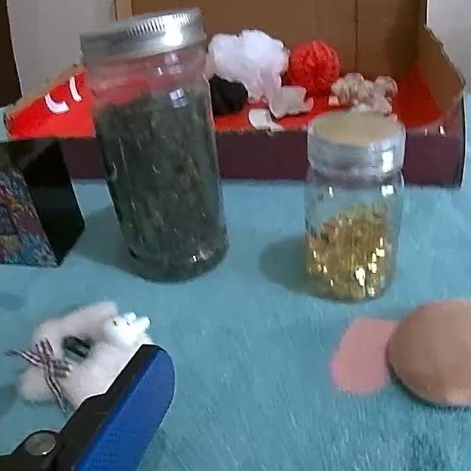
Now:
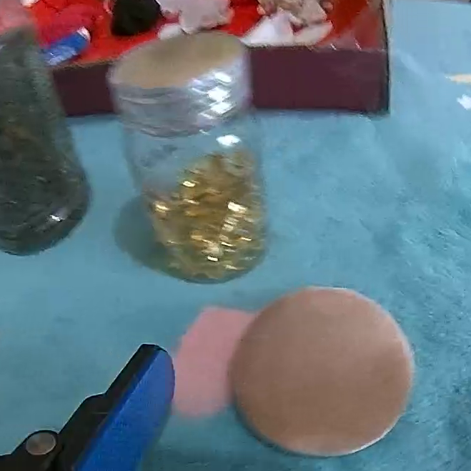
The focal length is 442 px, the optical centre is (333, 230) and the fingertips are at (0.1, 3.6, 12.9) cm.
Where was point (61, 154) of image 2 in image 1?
[218, 198]
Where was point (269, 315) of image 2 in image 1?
[413, 319]
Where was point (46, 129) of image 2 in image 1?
[212, 176]
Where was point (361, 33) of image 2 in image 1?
[446, 121]
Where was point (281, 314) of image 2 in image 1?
[423, 317]
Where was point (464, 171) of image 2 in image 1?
out of view
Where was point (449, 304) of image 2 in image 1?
out of view
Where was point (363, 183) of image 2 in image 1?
[452, 235]
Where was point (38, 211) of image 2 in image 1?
[195, 244]
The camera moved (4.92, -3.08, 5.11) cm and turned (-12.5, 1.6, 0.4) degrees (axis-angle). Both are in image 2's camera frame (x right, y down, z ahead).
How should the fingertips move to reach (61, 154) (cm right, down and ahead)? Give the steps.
In image 1: (218, 198)
Lens distortion: too large to triangulate
Depth: about 15.8 cm
Right of the camera: about -11.4 cm
Down from the camera: about -3.2 cm
From the fingertips = (right, down, depth) - fingertips = (-11.4, -3.2, 15.8) - (0.1, 3.6, 12.9) = (-11.5, -6.8, 2.9) cm
Would the fingertips close on that exact spot? no
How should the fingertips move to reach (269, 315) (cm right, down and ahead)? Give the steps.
In image 1: (413, 319)
Lens distortion: small
With the camera's turn undone = (413, 319) rotated by (12.5, -1.6, -0.4) degrees = (399, 221)
Parallax in x = 399 - 269 = 130 px
Pixels from centre = 399 - 333 = 66 px
Depth = (focal length * move right - pixels from centre * move ahead) / parallax = (442 * 4.92 - 66 * 5.11) / 130 = (2174.64 - 337.26) / 130 = 1837.38 / 130 = 14.1 cm
Right of the camera = (x - centre x) * depth / focal length = (269 - 333) * 14.1 / 442 = -2.0 cm
Down from the camera = (y - centre y) * depth / focal length = (315 - 230) * 14.1 / 442 = 2.7 cm
From the fingertips = (right, down, depth) - fingertips = (-2.0, 2.7, 14.1) - (0.1, 3.6, 12.9) = (-2.1, -0.9, 1.2) cm
Would the fingertips close on that exact spot? maybe
